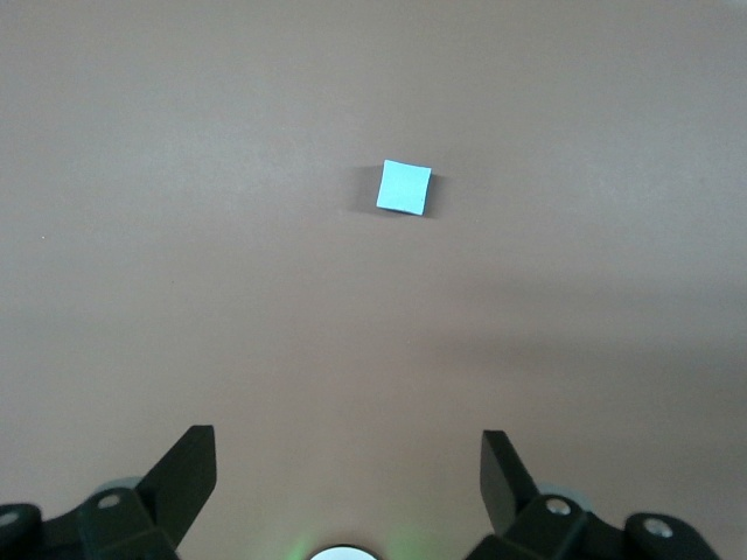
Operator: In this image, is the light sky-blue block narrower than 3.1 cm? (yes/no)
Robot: No
